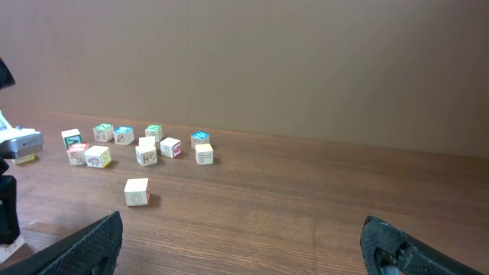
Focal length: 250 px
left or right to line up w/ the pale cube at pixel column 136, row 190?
Left.
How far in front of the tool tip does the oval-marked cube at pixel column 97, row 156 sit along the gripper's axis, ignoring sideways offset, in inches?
Approximately 12.5 inches.
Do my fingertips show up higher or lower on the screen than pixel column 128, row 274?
Higher.
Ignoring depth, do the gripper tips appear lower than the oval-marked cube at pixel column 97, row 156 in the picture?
Yes.
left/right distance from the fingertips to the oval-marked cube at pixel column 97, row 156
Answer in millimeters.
264 millimeters left.
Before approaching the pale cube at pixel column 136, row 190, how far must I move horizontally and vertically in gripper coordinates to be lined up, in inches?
6.1 inches left, 5.9 inches down.
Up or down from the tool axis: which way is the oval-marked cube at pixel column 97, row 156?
Down.
